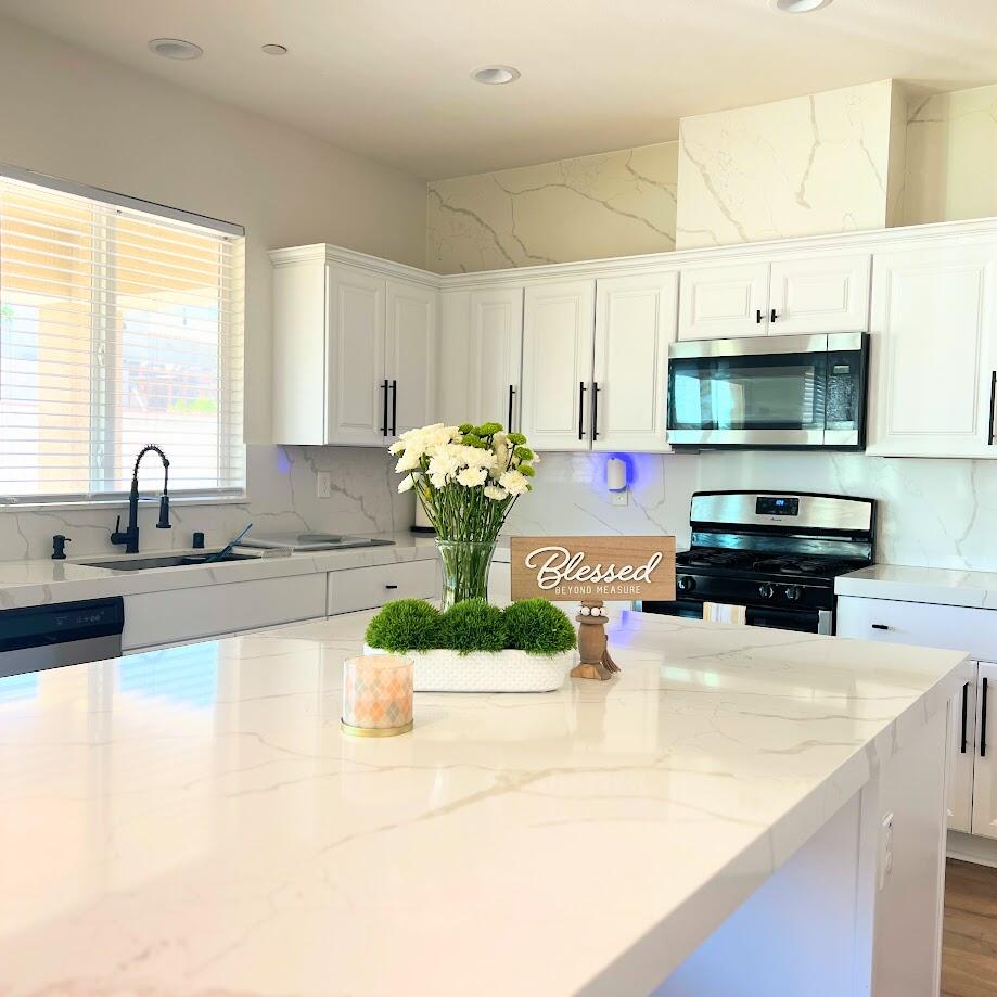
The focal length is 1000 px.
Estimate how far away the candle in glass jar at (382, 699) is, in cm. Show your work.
Endpoints: (378, 652), (378, 736)
Physical span ≈ 11.4 cm
Span in the image = 736 - 652 = 84 px
Depth = focal length · physical span / span in the image = 1000 · 11.4 / 84 = 135.7 cm
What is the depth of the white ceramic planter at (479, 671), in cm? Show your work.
Endpoints: (412, 668), (572, 668)
Physical span ≈ 25.4 cm
Span in the image = 572 - 412 = 160 px
Depth = focal length · physical span / span in the image = 1000 · 25.4 / 160 = 158.8 cm
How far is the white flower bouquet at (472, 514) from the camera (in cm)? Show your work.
Endpoints: (460, 423), (460, 601)
Physical span ≈ 29.6 cm
Span in the image = 601 - 423 = 178 px
Depth = focal length · physical span / span in the image = 1000 · 29.6 / 178 = 166.3 cm
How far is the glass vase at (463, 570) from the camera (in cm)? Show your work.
Endpoints: (448, 540), (448, 607)
Physical span ≈ 11.3 cm
Span in the image = 607 - 540 = 67 px
Depth = focal length · physical span / span in the image = 1000 · 11.3 / 67 = 168.7 cm
